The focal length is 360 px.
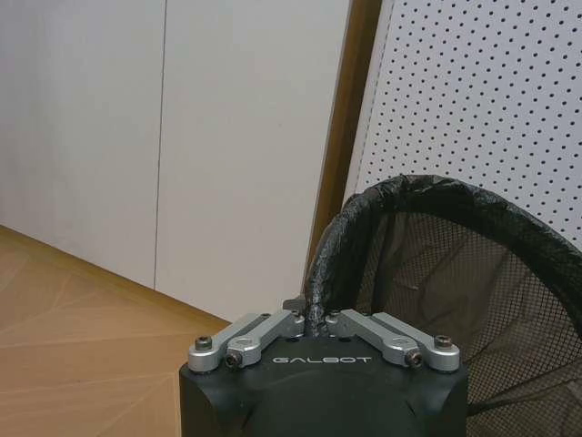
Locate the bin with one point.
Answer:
(436, 264)

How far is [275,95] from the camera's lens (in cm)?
65.3

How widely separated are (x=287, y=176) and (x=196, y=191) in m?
0.220

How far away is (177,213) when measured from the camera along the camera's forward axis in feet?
2.662

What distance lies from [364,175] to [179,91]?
16.65 inches

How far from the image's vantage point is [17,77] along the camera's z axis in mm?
920

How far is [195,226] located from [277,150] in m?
0.264

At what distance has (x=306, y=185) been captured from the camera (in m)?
0.666

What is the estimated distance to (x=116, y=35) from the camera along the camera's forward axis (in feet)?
2.525

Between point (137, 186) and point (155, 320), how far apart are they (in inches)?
13.47

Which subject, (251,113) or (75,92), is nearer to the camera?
(251,113)

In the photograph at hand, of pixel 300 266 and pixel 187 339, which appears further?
pixel 187 339

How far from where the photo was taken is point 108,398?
67.2 centimetres

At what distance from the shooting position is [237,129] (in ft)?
2.300

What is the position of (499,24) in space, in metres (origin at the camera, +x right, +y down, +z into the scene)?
(0.283, -0.273, 0.482)

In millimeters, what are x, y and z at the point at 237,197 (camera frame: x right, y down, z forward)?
(-110, -57, 735)

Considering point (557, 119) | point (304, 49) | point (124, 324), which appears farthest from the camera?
point (124, 324)

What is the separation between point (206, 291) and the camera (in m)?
0.826
